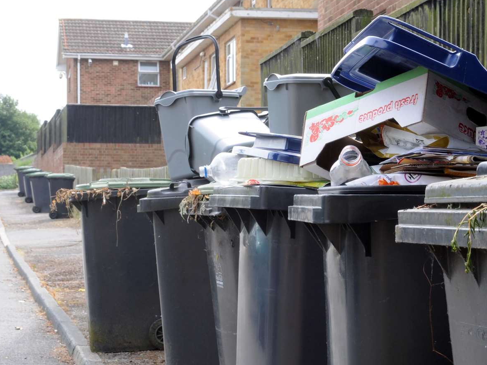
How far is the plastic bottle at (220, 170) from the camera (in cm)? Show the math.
Edges: (198, 168), (237, 168)
Real size ≈ 21.1 cm
Size in pixels = 237 − 198 = 39 px
Focal length ≈ 780 px
Distance from the camera = focal length × real size ÷ size in pixels = 780 × 21.1 ÷ 39 = 422.0 cm
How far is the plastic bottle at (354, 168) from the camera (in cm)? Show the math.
Edges: (330, 183), (372, 169)
Real size ≈ 17.7 cm
Size in pixels = √((372 − 330)² + (183 − 169)²) = 44 px
Distance from the camera = focal length × real size ÷ size in pixels = 780 × 17.7 ÷ 44 = 313.8 cm
